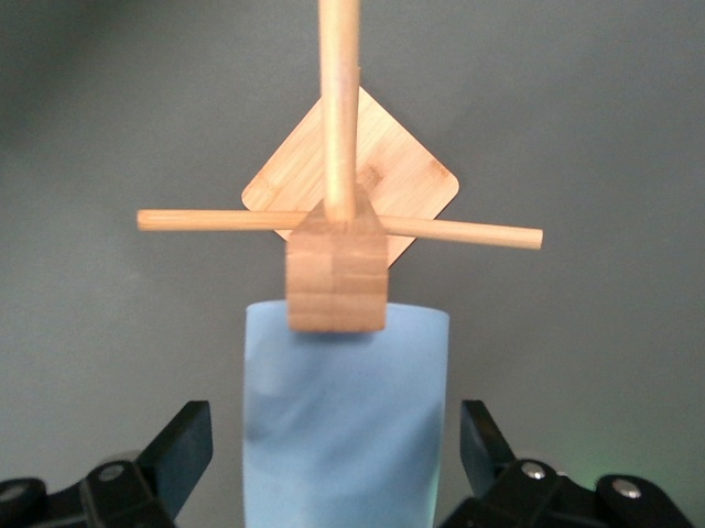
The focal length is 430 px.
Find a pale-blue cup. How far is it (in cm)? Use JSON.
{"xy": [342, 450], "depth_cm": 13.1}
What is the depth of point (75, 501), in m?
0.101
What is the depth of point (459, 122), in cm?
42.8
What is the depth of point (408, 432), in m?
0.136
